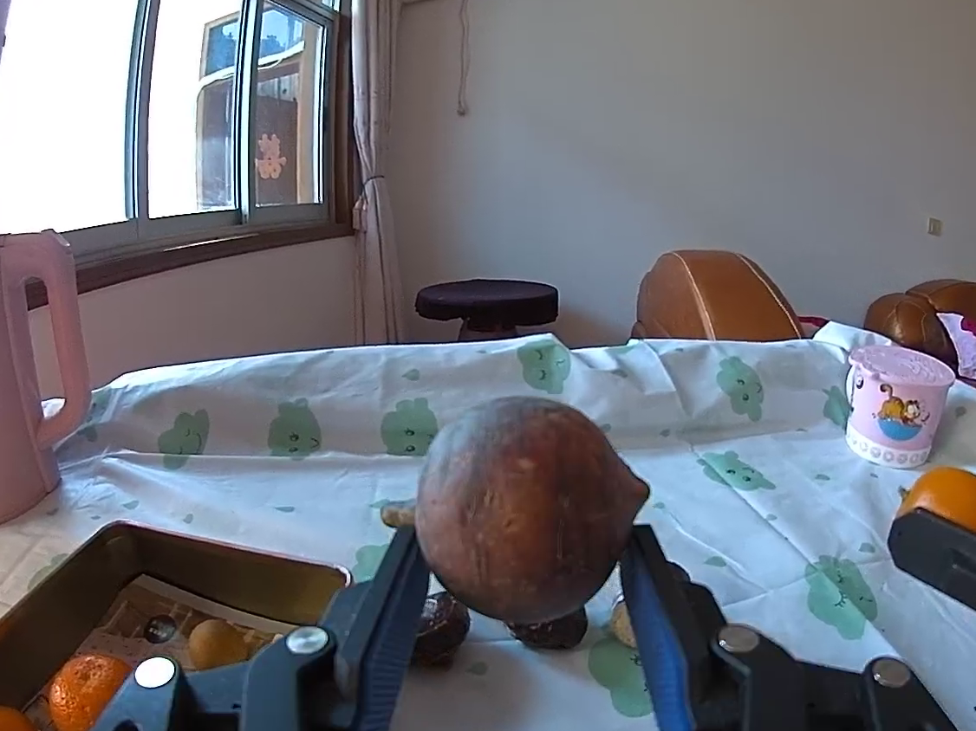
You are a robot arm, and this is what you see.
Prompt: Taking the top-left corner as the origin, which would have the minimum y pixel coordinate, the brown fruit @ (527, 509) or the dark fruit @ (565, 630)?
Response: The brown fruit

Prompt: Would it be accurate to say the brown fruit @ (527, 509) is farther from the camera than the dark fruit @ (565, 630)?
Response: No

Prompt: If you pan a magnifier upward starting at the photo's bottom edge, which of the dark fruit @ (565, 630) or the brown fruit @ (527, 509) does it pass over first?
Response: The dark fruit

